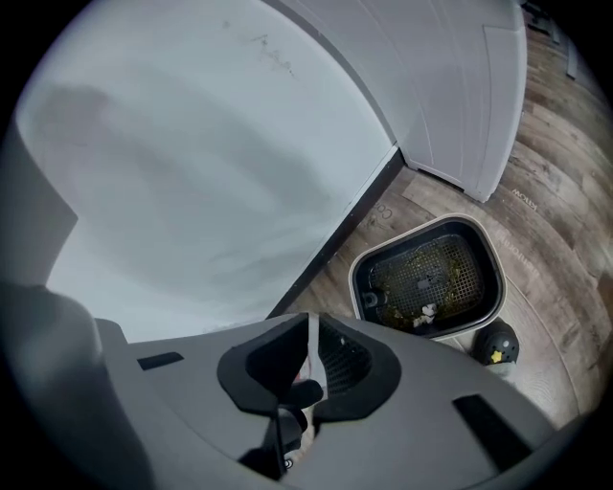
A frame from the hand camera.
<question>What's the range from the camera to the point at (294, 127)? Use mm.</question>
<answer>about 230 mm</answer>
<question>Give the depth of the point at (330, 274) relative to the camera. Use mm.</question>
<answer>about 548 mm</answer>
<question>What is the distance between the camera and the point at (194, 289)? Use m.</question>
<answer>about 0.36 m</answer>
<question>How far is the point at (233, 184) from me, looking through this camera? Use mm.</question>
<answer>about 251 mm</answer>
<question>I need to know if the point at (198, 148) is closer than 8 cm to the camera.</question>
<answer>no</answer>
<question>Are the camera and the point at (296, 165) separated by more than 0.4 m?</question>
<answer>no</answer>
